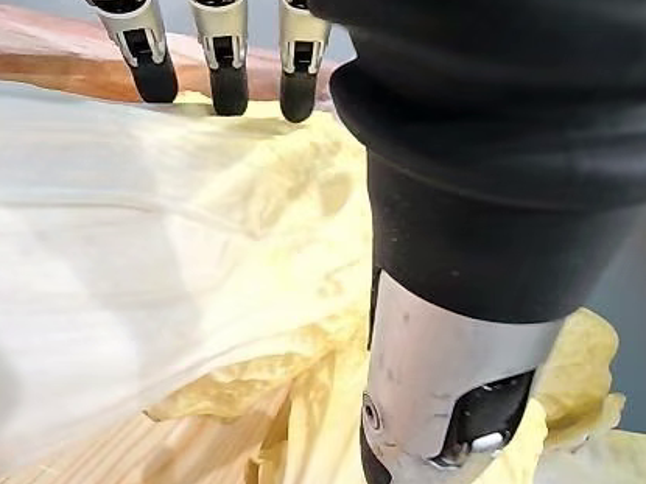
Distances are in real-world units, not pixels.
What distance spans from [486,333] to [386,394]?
0.085ft

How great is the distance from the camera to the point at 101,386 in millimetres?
111

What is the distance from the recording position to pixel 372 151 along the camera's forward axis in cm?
6.4

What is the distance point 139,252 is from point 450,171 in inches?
3.52

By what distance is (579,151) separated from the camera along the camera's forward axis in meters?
0.054

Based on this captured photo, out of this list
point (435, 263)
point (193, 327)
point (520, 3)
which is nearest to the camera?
point (520, 3)

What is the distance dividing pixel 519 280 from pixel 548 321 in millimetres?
11

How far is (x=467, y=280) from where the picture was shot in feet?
0.224

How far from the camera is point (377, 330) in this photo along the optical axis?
87 mm

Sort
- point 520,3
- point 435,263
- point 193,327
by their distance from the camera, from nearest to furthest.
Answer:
point 520,3, point 435,263, point 193,327

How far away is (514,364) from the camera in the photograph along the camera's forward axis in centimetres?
7.8

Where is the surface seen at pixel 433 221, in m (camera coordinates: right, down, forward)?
(0.015, -0.003, 0.065)

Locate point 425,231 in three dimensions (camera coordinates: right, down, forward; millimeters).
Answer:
(14, -2, 67)

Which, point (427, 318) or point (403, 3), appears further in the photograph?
point (427, 318)

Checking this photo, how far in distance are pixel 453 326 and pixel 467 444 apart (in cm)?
3.0

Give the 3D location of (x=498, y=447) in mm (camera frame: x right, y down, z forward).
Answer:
(33, 39, 93)

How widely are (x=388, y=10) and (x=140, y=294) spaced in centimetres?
9.5

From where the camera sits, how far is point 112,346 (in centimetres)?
11.2

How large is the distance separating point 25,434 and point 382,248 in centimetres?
9.1

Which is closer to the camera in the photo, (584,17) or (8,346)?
(584,17)

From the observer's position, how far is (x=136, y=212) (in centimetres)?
11.9

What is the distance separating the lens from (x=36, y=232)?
3.96 inches
